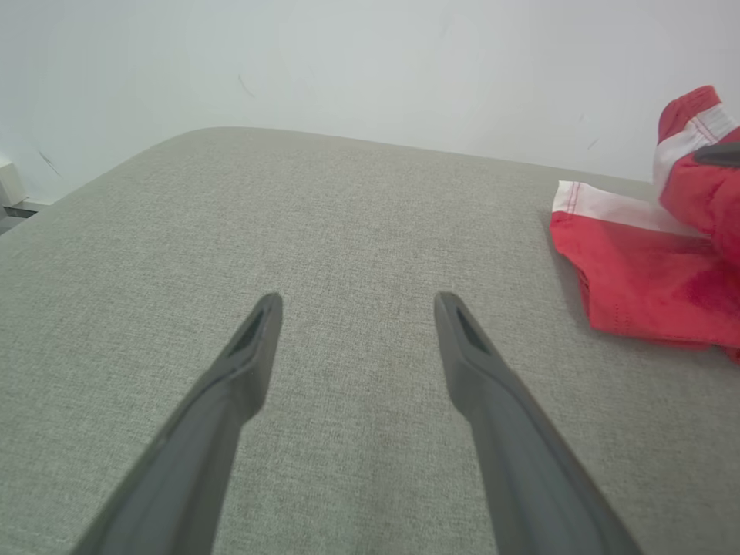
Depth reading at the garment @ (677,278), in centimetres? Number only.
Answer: 23.5
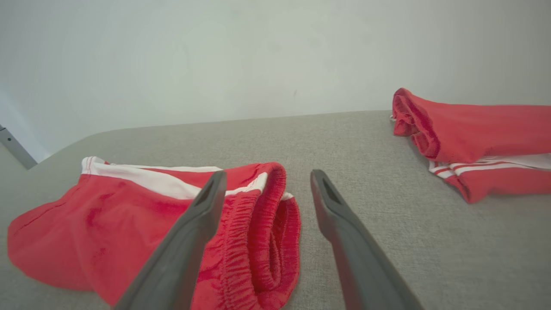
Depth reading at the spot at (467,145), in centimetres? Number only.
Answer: 20.1
